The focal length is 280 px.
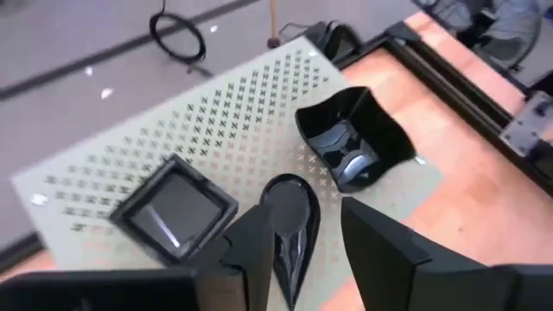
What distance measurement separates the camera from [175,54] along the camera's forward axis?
149.9 cm

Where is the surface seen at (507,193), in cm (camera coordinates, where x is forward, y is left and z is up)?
(48.2, -39.9, -6.0)

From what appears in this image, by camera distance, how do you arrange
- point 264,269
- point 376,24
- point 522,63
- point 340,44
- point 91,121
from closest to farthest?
point 264,269 → point 340,44 → point 91,121 → point 522,63 → point 376,24

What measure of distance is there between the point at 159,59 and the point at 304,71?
1445mm

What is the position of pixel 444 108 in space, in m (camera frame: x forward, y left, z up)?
(0.546, -0.326, 0.099)

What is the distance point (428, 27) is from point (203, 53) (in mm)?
1143

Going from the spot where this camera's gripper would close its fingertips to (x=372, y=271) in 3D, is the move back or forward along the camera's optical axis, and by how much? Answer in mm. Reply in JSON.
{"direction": "back", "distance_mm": 32}

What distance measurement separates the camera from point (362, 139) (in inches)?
11.22

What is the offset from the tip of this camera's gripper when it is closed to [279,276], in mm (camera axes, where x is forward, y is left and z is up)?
(89, 10, -65)

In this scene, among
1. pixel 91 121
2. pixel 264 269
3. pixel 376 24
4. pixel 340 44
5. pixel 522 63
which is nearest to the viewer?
pixel 264 269

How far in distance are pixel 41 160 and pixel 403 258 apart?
5.099 ft

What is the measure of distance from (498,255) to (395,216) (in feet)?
0.978

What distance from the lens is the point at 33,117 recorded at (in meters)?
1.271

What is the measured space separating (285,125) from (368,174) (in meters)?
0.094

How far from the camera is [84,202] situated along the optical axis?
0.726ft

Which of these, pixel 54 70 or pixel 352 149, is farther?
pixel 54 70

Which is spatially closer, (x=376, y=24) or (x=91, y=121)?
(x=91, y=121)

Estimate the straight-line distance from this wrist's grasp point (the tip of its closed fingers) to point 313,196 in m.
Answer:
0.123

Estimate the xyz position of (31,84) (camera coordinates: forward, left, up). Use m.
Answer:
(1.335, 1.193, 0.359)

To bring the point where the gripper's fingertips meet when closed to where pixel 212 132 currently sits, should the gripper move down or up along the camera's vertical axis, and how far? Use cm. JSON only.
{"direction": "up", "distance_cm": 4.4}

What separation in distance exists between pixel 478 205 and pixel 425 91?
9.31 inches

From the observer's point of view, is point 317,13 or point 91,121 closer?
point 91,121

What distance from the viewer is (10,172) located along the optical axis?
115.9 centimetres

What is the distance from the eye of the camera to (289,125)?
0.286 metres

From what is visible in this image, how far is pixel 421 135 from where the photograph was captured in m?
0.506

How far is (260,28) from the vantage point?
5.700 ft

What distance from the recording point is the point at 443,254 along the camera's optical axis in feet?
0.203
